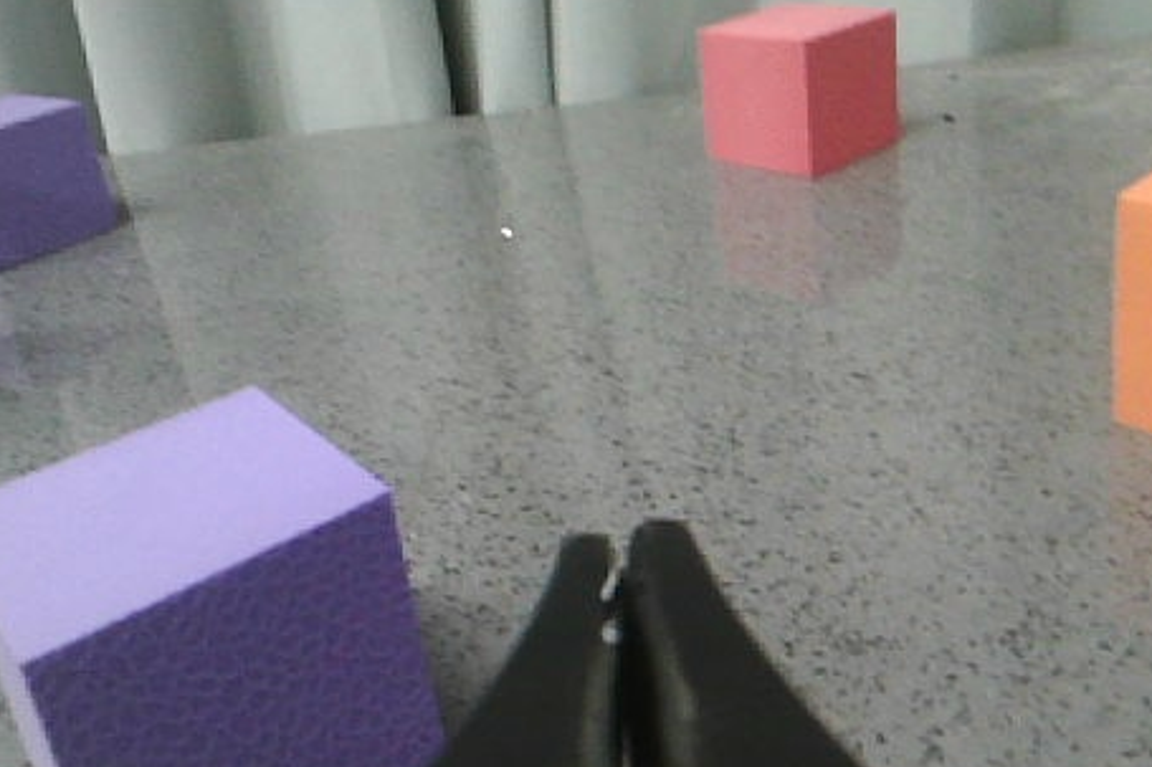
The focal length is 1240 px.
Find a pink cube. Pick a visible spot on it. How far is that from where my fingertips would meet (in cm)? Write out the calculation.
Where the fingertips would meet: at (647, 624), depth ≈ 11.7 cm
Pink cube: at (801, 77), depth ≈ 50.8 cm
Ahead = object depth - fingertip depth = 50.8 - 11.7 = 39.1 cm
Right of the fingertips ≈ 7.3 cm
Down from the fingertips ≈ -11.6 cm
Total distance = sqrt(ahead^2 + right^2 + down^2) = sqrt(39.1^2 + 7.3^2 + (-11.6)^2) = 41.4 cm
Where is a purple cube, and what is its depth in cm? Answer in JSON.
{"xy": [193, 601], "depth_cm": 19.5}
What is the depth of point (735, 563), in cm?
28.2
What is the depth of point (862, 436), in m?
0.327
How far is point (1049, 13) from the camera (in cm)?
71.8
